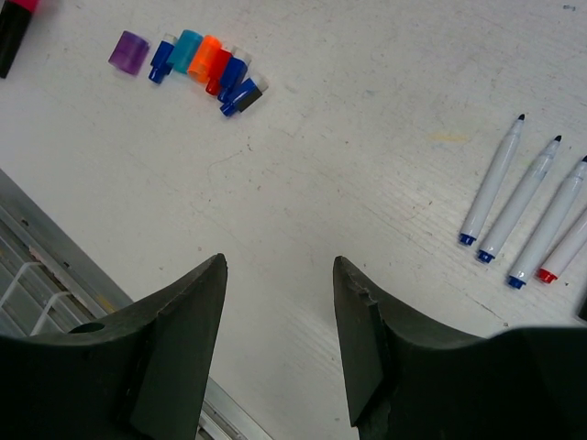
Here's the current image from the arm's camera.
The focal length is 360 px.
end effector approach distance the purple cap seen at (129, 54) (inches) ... 9
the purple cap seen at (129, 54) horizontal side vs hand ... left
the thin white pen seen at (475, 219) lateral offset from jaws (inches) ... 5 to the right
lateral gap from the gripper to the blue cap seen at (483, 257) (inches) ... 5 to the right
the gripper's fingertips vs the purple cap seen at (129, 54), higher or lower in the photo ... lower
